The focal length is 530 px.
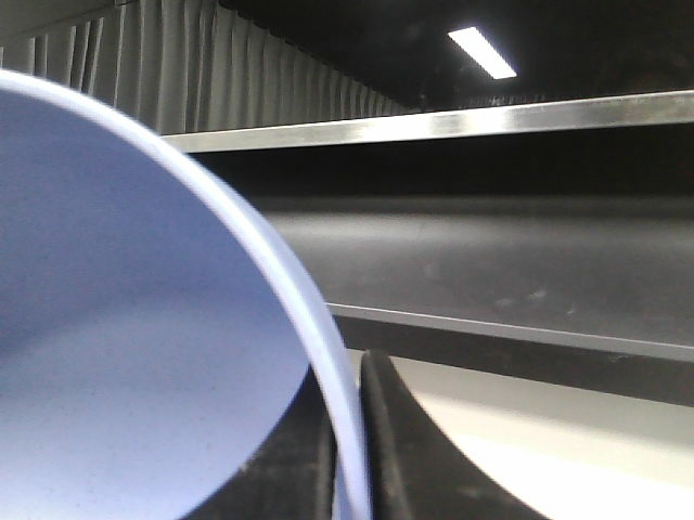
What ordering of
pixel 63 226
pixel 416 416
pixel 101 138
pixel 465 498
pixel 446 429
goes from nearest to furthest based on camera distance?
pixel 465 498 < pixel 416 416 < pixel 101 138 < pixel 63 226 < pixel 446 429

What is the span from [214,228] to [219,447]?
0.215 feet

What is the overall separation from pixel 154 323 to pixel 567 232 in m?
0.240

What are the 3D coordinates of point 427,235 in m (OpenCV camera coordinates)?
(0.051, -0.009, 0.354)

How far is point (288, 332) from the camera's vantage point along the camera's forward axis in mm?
147

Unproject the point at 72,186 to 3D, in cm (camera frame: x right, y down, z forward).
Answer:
(-7.2, -1.6, 13.8)

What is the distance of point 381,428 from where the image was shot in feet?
0.273

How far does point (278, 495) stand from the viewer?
6.6 centimetres

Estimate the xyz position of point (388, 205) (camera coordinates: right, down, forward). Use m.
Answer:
(0.027, -0.031, 0.376)

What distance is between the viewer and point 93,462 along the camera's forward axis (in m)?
0.163

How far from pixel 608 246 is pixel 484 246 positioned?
0.228ft

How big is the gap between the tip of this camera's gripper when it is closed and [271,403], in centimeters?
4.2

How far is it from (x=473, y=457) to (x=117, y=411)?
0.810ft

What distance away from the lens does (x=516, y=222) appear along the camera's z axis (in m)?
0.327

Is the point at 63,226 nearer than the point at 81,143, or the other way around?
the point at 81,143

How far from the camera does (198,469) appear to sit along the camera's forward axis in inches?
6.16

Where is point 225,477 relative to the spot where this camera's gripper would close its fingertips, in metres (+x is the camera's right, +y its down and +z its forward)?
(-0.037, 0.034, 0.036)

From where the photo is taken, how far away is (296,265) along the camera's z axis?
107 mm

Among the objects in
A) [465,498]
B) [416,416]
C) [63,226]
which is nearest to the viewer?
[465,498]

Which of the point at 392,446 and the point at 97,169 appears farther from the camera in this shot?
the point at 97,169

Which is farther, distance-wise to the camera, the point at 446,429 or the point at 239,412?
the point at 446,429

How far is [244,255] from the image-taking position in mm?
141

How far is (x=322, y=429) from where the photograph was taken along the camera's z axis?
0.082 m

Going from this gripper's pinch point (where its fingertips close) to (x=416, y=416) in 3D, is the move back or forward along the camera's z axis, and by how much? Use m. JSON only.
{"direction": "back", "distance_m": 0.031}

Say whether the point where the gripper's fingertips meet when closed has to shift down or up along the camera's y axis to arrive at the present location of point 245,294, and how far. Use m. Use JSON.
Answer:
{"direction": "up", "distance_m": 0.019}
